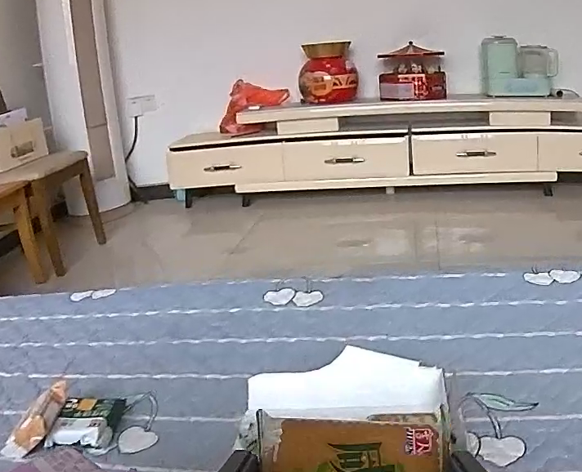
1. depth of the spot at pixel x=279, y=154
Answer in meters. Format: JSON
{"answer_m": 2.68}
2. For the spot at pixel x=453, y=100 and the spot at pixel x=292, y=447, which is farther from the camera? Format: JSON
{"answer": "spot at pixel x=453, y=100"}
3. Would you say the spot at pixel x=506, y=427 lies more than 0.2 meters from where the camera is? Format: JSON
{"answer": true}
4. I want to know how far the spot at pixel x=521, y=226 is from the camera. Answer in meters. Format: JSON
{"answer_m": 2.21}
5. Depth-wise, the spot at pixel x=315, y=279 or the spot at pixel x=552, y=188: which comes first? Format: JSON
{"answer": "spot at pixel x=315, y=279"}
